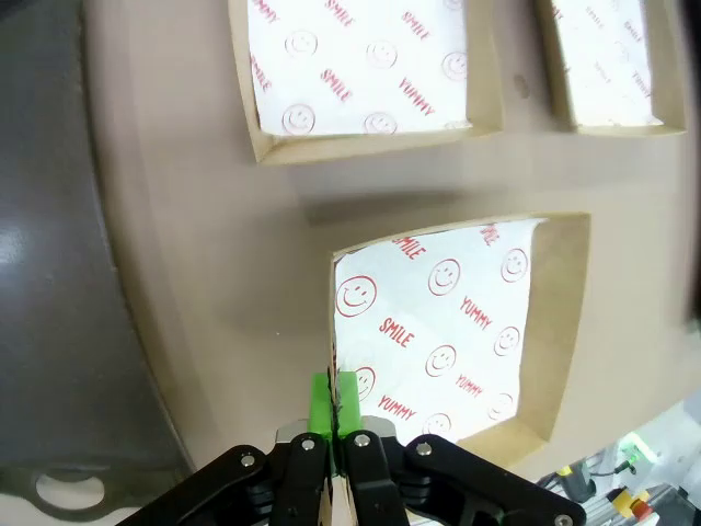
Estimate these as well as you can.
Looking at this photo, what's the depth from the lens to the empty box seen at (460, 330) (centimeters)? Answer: I'd say 17.5 cm.
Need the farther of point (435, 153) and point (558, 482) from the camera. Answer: It would be point (558, 482).
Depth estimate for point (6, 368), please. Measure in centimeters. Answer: It's 21.2 cm away.
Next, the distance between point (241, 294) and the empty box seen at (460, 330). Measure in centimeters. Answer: That's roughly 12.9 cm.
